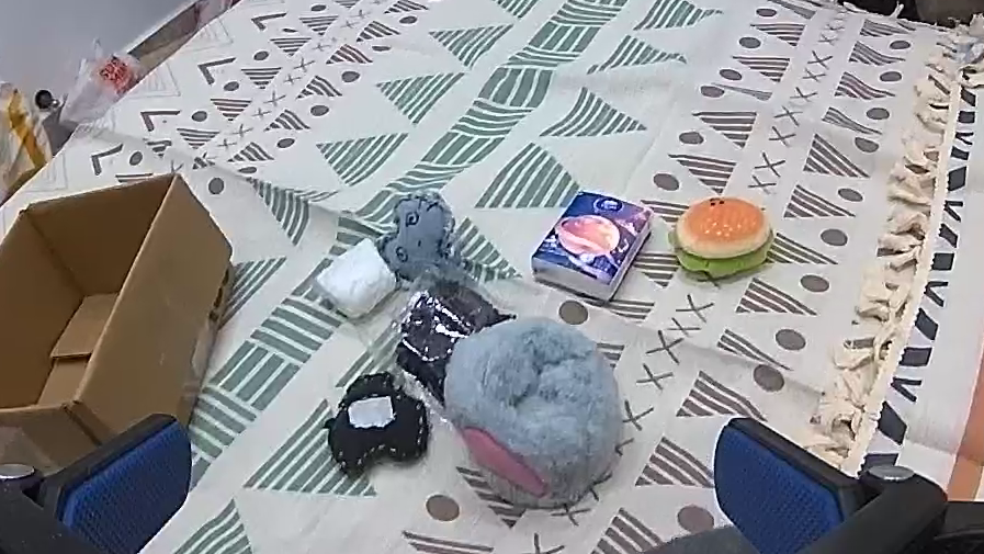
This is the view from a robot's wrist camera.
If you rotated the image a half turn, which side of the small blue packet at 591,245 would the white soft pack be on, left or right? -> right
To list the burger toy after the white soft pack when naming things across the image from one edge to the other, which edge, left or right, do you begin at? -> left
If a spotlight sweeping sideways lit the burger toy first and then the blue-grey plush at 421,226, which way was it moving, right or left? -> left
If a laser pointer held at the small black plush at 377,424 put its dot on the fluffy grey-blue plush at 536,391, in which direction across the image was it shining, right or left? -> right
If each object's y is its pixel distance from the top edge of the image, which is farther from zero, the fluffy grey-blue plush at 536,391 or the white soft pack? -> the fluffy grey-blue plush
